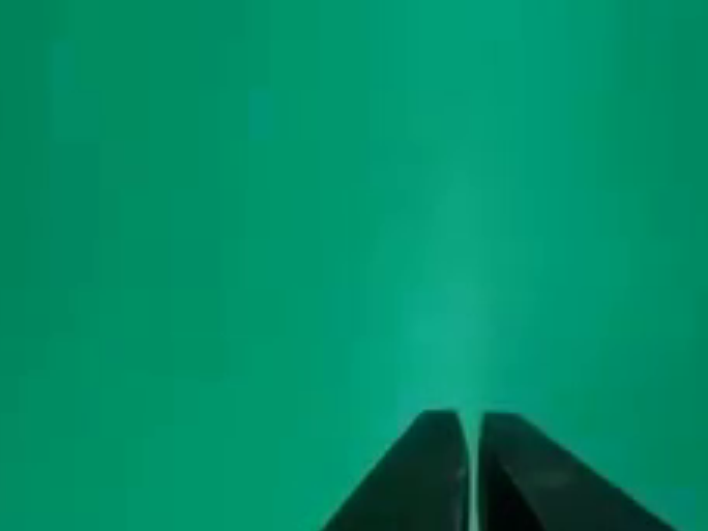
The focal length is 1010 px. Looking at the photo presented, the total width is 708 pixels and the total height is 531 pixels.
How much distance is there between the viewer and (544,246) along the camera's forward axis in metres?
0.333

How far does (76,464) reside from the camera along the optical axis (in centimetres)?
36.8

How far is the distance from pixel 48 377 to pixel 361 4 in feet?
0.575

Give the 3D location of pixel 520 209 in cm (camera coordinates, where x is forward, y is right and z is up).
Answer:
(33.6, 5.5, 1.8)

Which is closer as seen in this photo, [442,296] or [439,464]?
[439,464]

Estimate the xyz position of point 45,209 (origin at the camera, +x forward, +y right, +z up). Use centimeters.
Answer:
(38.0, -11.4, 2.0)

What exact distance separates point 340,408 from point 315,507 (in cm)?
3.5

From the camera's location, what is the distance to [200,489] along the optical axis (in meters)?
0.355

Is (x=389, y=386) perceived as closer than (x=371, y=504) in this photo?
No

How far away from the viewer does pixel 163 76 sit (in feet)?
1.224

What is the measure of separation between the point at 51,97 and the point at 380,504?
1.093ft

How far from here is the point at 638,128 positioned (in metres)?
0.329

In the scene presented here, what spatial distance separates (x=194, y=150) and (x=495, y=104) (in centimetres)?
10.8

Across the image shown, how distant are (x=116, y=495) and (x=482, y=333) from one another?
143 millimetres

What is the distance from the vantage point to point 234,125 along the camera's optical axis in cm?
36.5

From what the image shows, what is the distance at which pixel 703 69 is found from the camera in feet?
1.068

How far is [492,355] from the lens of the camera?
334 mm

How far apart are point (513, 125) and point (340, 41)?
0.225 feet

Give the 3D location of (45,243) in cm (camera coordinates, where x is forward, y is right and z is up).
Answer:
(37.9, -11.3, 0.8)

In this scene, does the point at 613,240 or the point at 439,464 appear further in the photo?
the point at 613,240

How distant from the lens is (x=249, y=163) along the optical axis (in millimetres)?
361
